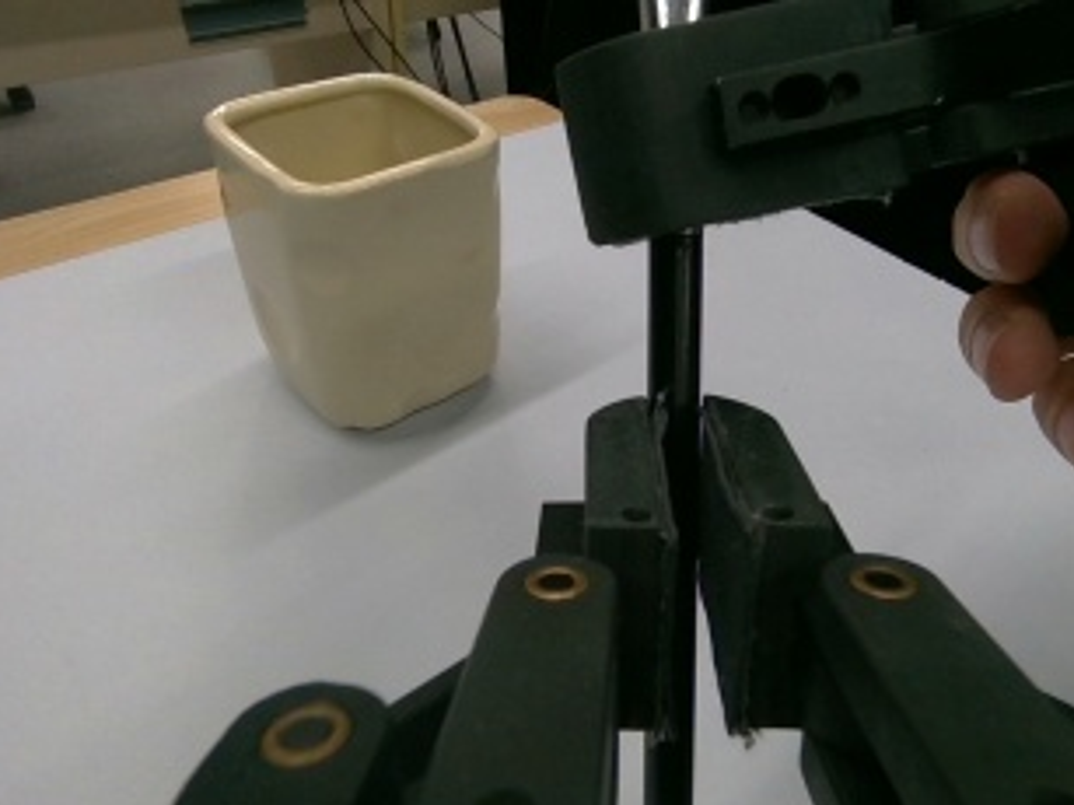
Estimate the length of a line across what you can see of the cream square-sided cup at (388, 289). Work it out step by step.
Actual size ~ 12.8 cm
Endpoints: (339, 79), (416, 409)
Size in the image = sqrt((416 - 339)**2 + (409 - 79)**2) = 339 px
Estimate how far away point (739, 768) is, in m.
0.22
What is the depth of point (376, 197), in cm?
23.4
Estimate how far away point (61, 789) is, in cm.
20.0
